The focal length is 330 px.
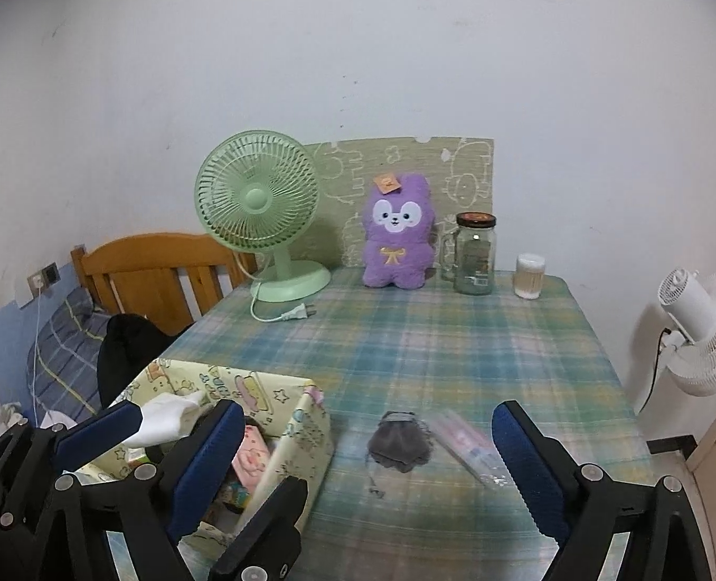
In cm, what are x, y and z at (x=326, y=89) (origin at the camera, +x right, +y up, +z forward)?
(-6.8, 41.8, 58.1)

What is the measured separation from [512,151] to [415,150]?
19.6cm

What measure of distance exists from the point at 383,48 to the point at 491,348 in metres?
0.589

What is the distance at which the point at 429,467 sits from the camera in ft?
0.890

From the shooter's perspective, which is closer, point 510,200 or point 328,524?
point 328,524

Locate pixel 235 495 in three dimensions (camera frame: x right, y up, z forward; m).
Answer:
(-0.106, -0.171, 0.221)

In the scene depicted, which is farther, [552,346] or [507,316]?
[507,316]

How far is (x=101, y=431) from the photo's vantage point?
106mm

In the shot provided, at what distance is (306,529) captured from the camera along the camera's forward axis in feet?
0.726

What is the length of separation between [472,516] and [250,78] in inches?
33.35

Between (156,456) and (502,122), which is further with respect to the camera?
(502,122)

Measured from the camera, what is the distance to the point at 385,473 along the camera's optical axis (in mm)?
271

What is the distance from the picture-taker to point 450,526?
211mm

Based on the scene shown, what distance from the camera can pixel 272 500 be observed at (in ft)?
0.281

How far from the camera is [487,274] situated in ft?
1.792

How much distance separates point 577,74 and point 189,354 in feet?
2.935

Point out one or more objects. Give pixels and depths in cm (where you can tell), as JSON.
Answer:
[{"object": "grey pouch", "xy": [399, 442], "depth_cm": 26.6}, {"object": "purple plush", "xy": [397, 231], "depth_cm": 58.4}, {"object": "clear packet", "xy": [468, 450]}]

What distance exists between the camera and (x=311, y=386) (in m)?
0.254
